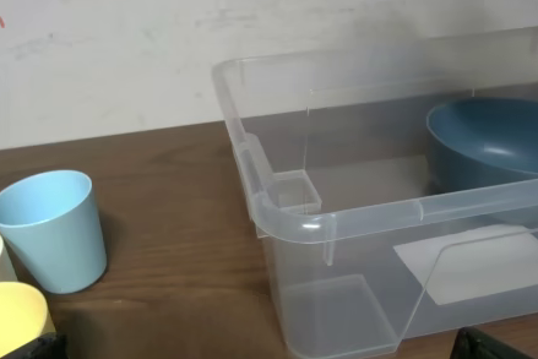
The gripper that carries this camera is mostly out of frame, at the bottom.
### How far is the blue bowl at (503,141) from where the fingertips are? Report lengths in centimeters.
43.9 centimeters.

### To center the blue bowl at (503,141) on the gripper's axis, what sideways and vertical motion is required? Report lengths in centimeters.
Right: 27.0 centimeters; down: 4.8 centimeters.

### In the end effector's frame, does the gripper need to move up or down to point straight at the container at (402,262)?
Down.

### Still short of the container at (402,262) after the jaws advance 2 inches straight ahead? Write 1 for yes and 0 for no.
1

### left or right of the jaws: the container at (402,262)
Right.

